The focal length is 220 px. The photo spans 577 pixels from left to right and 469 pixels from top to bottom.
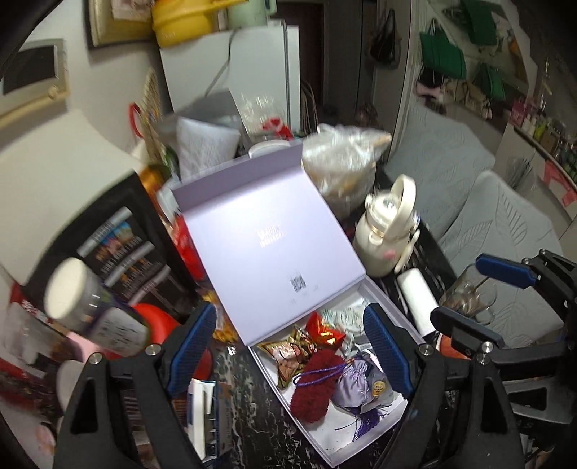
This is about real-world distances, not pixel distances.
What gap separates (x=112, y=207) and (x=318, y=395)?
0.34 metres

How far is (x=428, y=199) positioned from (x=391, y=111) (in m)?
1.55

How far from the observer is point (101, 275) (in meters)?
0.20

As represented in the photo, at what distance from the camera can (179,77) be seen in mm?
569

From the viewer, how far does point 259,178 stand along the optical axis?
0.36m

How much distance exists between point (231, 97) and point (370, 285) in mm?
435

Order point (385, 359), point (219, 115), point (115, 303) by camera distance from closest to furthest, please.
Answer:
1. point (385, 359)
2. point (115, 303)
3. point (219, 115)

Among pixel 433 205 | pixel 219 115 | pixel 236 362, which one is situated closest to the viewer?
pixel 236 362

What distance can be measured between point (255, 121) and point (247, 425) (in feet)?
2.19

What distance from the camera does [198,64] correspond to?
550 millimetres

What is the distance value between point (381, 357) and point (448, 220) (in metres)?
0.73

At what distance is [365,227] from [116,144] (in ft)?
2.14

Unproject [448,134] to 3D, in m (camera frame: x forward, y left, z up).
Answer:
(0.583, -0.596, 0.408)

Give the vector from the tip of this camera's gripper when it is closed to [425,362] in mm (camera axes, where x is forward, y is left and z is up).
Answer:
(-66, -54, -11)

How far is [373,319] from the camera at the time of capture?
0.342 feet

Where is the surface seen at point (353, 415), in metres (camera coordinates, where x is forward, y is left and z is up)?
(0.257, -0.102, -0.266)

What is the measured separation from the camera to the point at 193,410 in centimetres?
19.3

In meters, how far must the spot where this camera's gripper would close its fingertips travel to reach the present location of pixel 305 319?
0.21

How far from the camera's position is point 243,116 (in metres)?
0.51

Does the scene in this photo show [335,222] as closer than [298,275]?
No

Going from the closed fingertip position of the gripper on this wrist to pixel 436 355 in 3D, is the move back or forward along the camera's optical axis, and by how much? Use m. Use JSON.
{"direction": "back", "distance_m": 0.064}

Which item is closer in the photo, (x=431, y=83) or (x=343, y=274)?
(x=343, y=274)

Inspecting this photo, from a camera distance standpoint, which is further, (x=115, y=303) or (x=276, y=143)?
(x=276, y=143)

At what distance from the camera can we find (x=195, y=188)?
0.30 m

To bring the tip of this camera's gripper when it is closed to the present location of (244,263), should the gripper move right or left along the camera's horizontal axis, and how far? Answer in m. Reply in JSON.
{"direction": "left", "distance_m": 0.063}

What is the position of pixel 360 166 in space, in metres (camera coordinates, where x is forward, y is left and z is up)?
(0.367, -0.131, 0.141)

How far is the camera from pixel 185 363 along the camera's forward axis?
78mm
